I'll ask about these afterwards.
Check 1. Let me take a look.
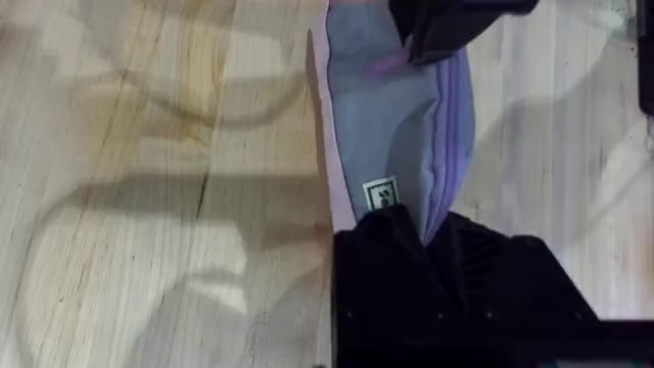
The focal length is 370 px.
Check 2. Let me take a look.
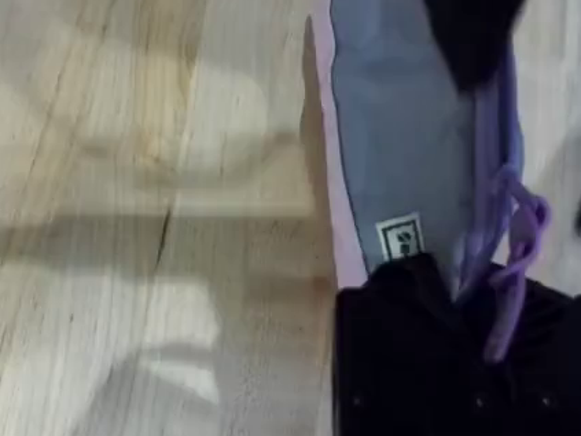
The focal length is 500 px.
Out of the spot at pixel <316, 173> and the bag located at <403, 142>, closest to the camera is the bag located at <403, 142>.
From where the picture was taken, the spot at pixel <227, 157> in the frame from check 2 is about 27.0 centimetres away.
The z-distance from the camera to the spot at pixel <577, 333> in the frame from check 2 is 13.9 centimetres.
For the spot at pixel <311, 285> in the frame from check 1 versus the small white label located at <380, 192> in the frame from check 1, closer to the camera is the small white label located at <380, 192> in the frame from check 1.
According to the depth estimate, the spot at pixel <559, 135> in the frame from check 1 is 33.1 centimetres from the camera.
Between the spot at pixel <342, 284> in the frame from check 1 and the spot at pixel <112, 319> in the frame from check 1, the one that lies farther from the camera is the spot at pixel <112, 319> in the frame from check 1.
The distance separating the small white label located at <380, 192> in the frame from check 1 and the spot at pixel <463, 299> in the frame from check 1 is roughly 7.9 centimetres.
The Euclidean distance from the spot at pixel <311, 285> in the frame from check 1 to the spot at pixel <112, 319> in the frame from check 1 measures 12.7 centimetres.
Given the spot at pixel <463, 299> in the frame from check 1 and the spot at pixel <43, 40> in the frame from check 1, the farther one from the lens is the spot at pixel <43, 40> in the frame from check 1.
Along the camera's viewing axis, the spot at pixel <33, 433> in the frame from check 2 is 23.3 centimetres out.
